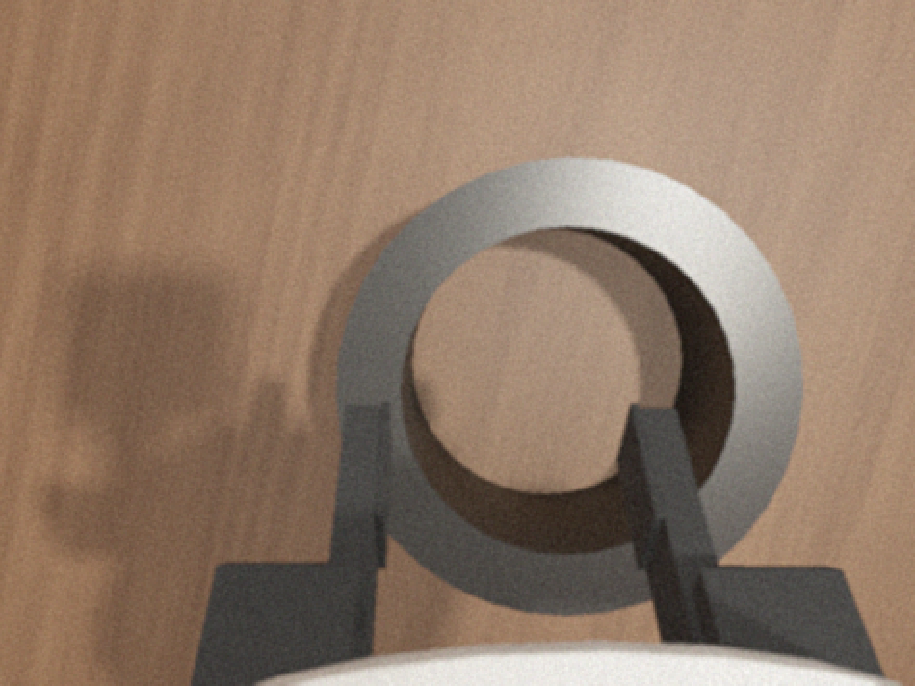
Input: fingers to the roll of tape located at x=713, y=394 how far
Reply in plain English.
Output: From the fingertips, the distance to the roll of tape located at x=713, y=394 comes to 0.107 m.
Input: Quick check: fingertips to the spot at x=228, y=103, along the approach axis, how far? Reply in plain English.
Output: In the pointing direction, the distance still to close between the jaws and the spot at x=228, y=103 is 0.139 m.
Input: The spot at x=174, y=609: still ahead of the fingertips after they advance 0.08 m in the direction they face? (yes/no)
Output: no
